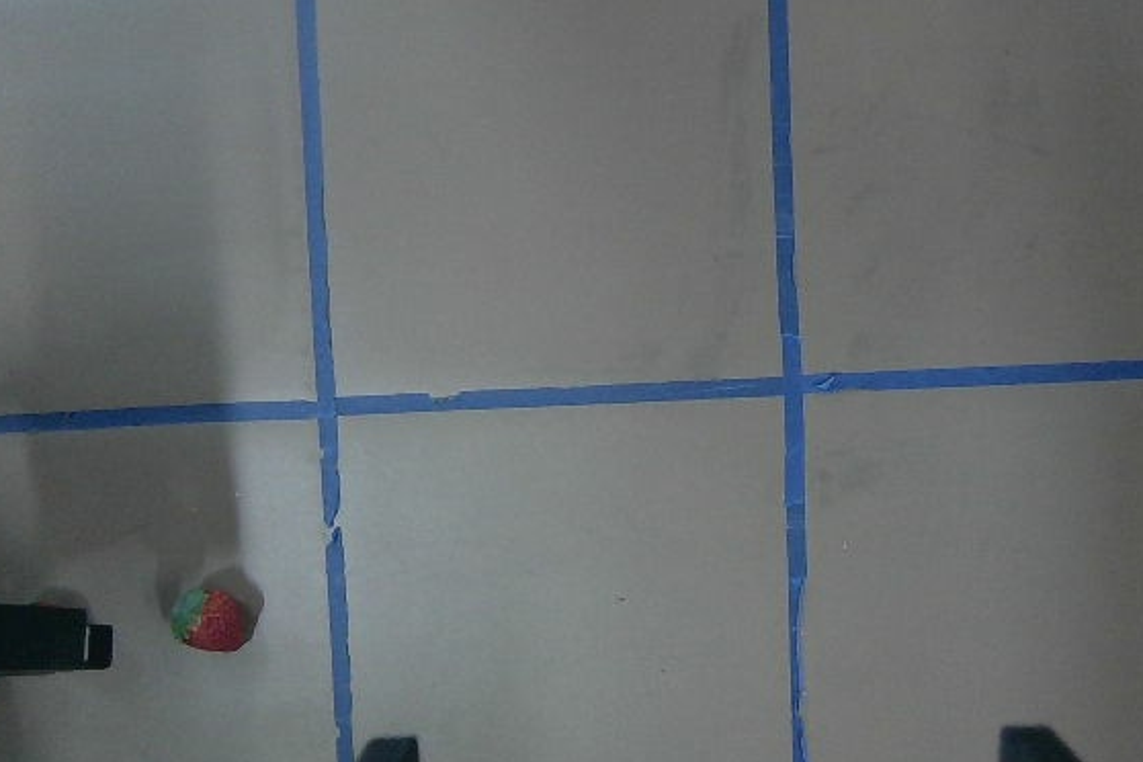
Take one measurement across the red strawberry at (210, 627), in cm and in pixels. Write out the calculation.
True size ~ 2.9 cm
Edges: (210, 590), (210, 650)
Apparent size = 650 - 590 = 60 px
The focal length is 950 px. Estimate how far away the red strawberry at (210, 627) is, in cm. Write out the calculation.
Distance = focal length * true size / apparent size = 950 * 2.9 / 60 = 45.9 cm
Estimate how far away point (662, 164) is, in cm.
48.5
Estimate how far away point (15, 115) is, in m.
0.490
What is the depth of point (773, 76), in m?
0.481
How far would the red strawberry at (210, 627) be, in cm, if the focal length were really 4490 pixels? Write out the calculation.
Distance = focal length * true size / apparent size = 4490 * 2.9 / 60 = 217.0 cm
